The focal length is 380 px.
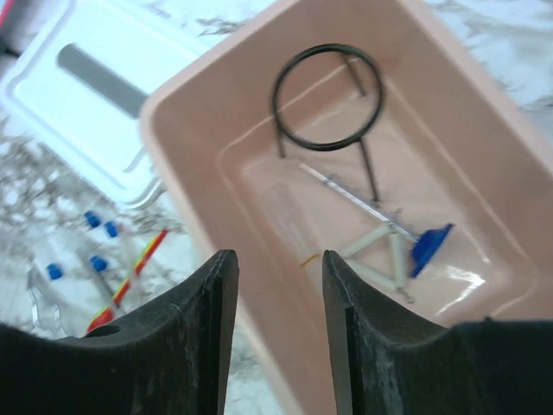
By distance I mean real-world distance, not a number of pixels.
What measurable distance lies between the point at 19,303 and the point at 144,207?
0.199 m

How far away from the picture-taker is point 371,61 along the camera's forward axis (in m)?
0.264

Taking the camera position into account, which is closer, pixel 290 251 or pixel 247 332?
pixel 247 332

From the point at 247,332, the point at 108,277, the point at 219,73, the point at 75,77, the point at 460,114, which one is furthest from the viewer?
the point at 75,77

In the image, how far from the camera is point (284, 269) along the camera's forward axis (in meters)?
0.359

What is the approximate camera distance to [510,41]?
362 mm

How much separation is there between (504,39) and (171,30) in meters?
0.369

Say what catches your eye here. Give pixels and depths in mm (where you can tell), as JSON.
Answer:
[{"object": "white triangle", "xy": [382, 246], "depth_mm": 348}, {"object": "ring stand", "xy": [327, 95]}]

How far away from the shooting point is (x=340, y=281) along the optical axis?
0.344 ft

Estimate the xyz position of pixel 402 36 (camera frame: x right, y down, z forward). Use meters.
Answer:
(0.091, -0.123, 0.266)

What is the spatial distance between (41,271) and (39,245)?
0.110 ft

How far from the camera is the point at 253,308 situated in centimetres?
25.2

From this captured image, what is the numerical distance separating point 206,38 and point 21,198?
1.022 ft

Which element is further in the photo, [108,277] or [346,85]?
[108,277]

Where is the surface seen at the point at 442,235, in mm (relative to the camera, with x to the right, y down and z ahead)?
(141, 24, 311)

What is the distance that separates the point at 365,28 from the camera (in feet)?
0.964

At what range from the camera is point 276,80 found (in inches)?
10.99

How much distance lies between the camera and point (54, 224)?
1.541 ft
